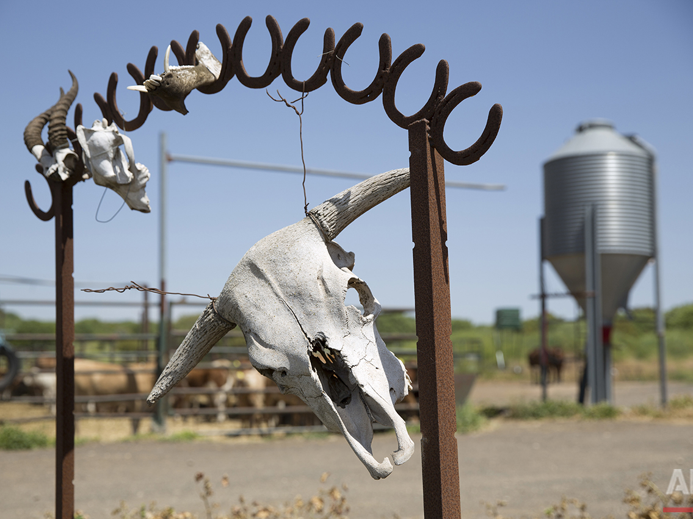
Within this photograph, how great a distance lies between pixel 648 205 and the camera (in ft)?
34.3

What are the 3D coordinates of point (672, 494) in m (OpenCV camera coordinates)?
(2.21, 1.60, 4.06)

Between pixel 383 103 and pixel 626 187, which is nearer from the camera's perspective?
pixel 383 103

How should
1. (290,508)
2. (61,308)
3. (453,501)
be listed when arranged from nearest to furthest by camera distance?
(453,501)
(61,308)
(290,508)

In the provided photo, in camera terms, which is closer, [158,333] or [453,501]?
[453,501]

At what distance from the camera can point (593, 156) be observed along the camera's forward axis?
10.3 meters

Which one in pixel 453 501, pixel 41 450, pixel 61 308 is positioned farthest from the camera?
pixel 41 450

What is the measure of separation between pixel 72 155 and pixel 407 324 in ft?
56.0

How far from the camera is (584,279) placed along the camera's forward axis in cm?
1057

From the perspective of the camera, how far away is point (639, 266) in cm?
1043

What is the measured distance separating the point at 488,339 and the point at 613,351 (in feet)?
19.9

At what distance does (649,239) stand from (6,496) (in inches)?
398

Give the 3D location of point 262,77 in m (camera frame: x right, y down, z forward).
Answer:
(-0.32, -0.70, 2.27)

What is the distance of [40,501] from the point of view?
5025mm

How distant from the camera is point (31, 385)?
10630mm

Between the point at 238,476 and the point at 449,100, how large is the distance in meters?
5.17

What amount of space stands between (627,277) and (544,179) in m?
2.28

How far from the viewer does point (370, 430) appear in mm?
1852

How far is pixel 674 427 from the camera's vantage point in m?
8.86

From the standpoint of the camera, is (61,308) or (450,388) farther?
(61,308)

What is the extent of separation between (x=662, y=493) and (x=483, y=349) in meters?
23.8

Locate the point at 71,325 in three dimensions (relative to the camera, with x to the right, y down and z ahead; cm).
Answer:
(-133, 32, 282)

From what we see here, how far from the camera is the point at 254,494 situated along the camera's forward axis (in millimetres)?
5198
